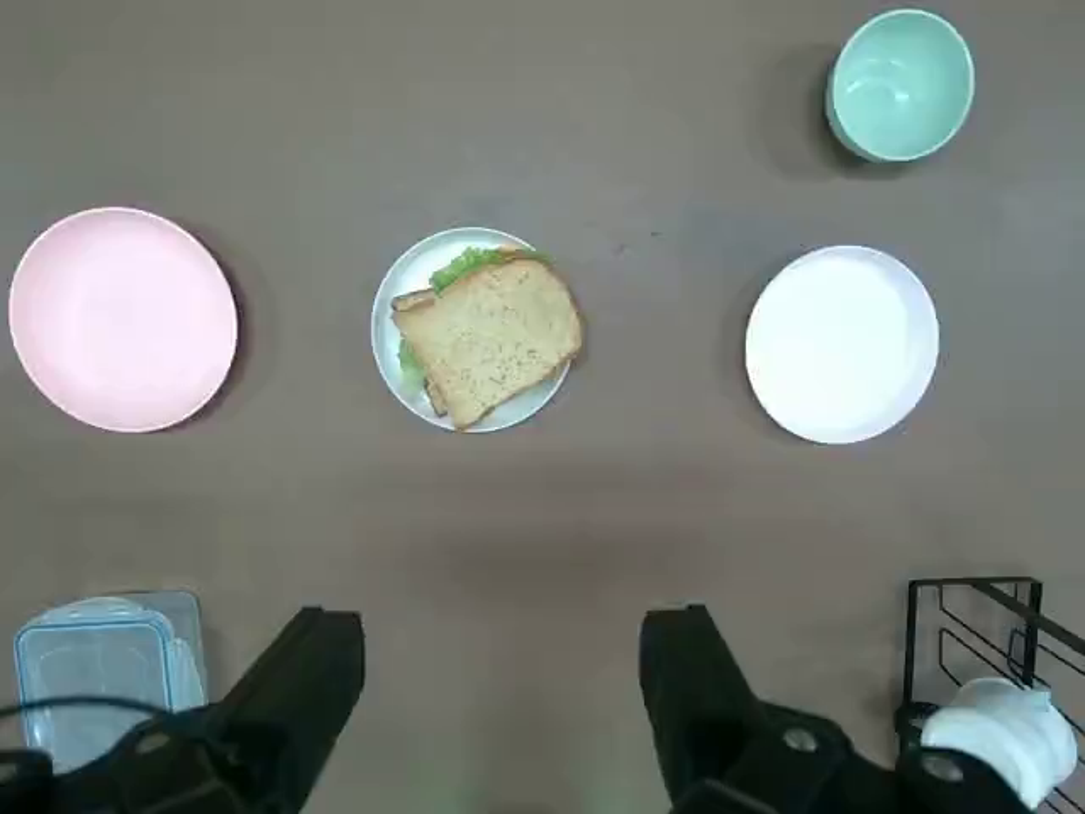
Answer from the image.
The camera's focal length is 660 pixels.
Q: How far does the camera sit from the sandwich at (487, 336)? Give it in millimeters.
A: ~551mm
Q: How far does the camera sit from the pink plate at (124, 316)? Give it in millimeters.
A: ~598mm
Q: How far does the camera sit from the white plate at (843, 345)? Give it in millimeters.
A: ~621mm
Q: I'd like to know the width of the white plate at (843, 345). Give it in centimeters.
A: ~18.4cm
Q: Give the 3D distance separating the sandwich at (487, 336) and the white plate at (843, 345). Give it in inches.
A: ~13.3in
